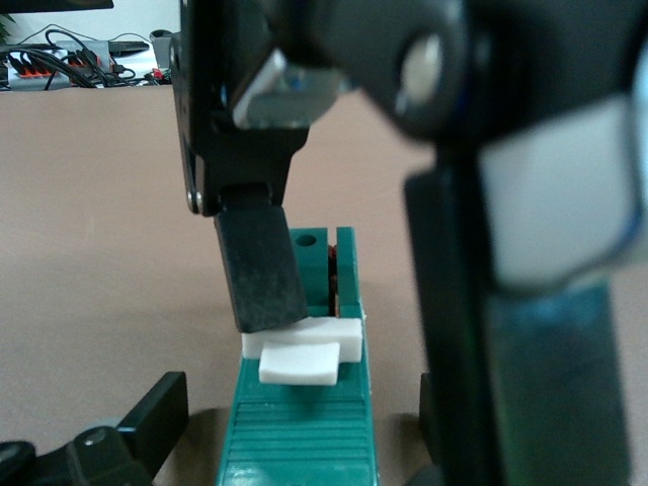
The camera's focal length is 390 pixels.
Query: Pick the farther one: the spot at (x=163, y=190) or the spot at (x=245, y=469). Use a full sentence.
Result: Of the spot at (x=163, y=190) and the spot at (x=245, y=469), the more distant from the viewpoint is the spot at (x=163, y=190).
Query: Need depth of the spot at (x=347, y=84) from the camera. Use a full sentence.
Result: From the viewpoint of this photo, the spot at (x=347, y=84) is 8 cm away.
Query: Range to the spot at (x=312, y=26)? Use a full sentence.
Result: From the viewpoint of this photo, the spot at (x=312, y=26) is 6 cm away.
Query: How far does the camera sit from the spot at (x=116, y=333)? Use a full sentence.
Result: Along the camera's viewing axis, the spot at (x=116, y=333) is 19 cm out.
Query: What's the distance from my viewpoint to the spot at (x=581, y=114)? Use a full sentence.
Result: The camera depth at the spot at (x=581, y=114) is 4 cm.
Query: Calculate the distance from the spot at (x=312, y=26) to the spot at (x=245, y=469). Use a full sentence.
Result: A straight line from the spot at (x=312, y=26) to the spot at (x=245, y=469) would be 10 cm long.
